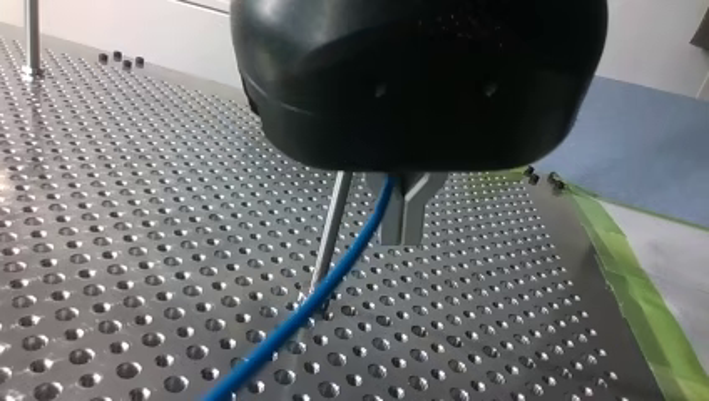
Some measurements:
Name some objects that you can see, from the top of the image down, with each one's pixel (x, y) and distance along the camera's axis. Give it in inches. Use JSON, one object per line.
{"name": "metal rod", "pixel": [32, 37], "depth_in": 19.0}
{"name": "metal rod", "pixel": [343, 181], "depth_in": 9.5}
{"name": "green tape", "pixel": [666, 348], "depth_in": 12.7}

